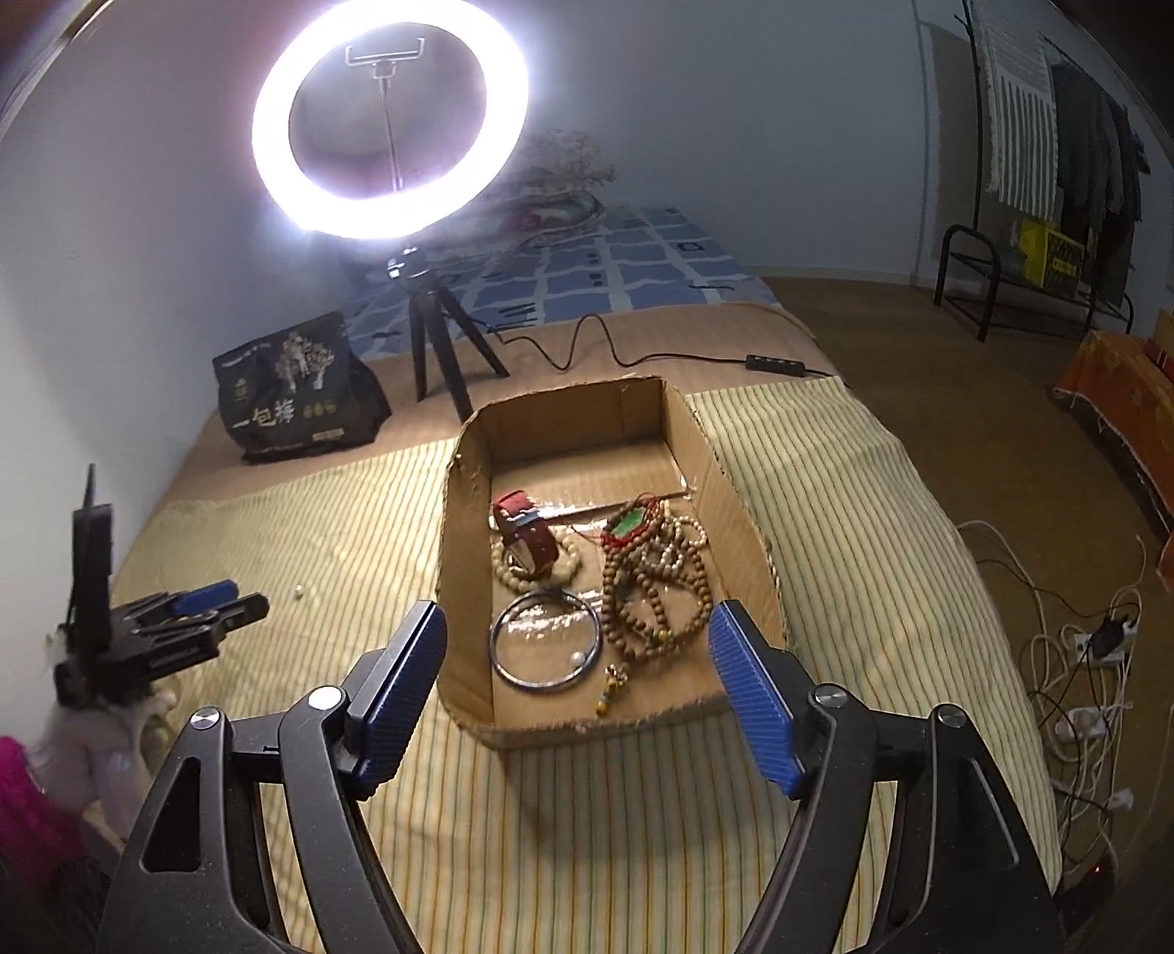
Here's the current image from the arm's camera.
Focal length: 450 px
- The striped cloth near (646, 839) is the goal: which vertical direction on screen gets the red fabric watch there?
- down
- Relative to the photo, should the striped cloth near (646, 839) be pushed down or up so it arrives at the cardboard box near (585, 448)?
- up
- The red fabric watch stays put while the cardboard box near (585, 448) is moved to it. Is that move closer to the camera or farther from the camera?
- closer
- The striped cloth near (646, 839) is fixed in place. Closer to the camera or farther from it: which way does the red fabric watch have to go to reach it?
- closer
